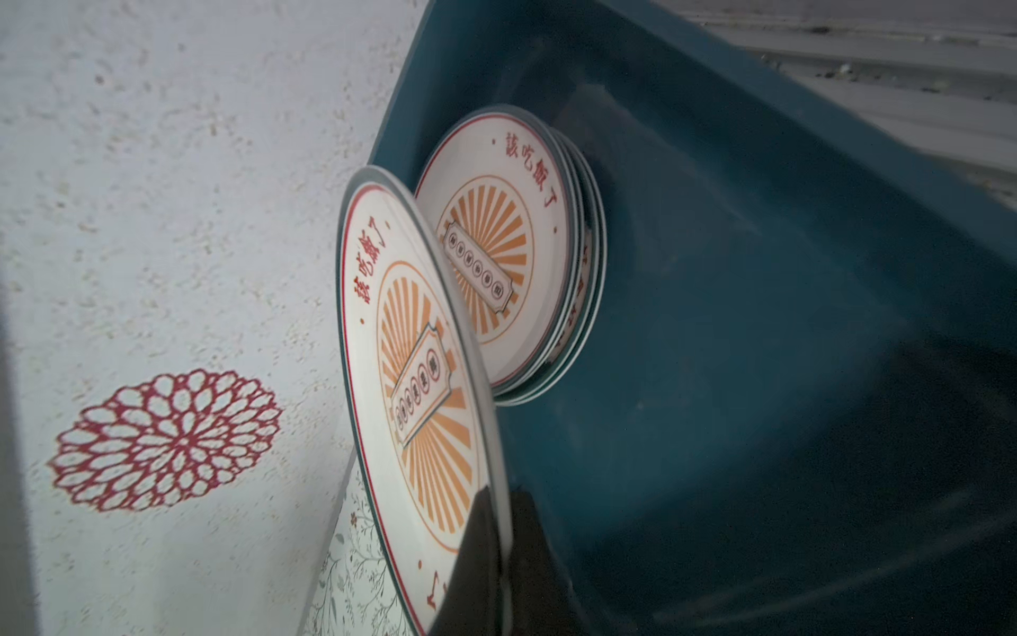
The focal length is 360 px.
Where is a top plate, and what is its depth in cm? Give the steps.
Location: (496, 197)
Edge pixels: (465, 119), (553, 335)
Size in pixels = √((553 - 465)² + (335 - 119)²) = 233 px
Physical size ≈ 15.4 cm
Depth = focal length · physical size / size in pixels = 360 · 15.4 / 233 = 23.8 cm
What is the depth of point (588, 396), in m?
0.222
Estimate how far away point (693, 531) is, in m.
0.179
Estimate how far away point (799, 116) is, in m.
0.099
